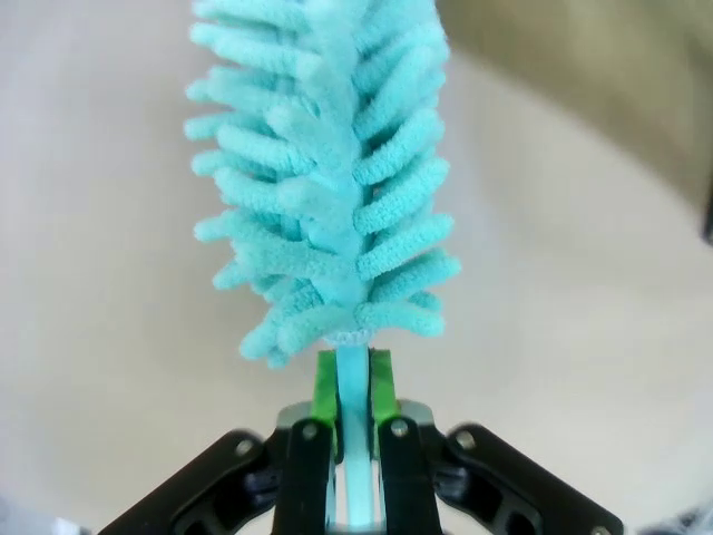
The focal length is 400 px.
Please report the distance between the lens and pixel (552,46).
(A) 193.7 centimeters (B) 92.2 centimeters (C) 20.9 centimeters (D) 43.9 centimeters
C
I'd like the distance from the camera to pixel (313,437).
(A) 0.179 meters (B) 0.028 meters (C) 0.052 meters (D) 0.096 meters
D
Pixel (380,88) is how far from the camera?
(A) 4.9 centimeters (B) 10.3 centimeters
B
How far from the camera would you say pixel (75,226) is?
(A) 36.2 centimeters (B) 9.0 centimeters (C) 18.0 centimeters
C
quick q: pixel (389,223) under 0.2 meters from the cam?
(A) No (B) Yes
B
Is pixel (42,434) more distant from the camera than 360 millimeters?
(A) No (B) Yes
A
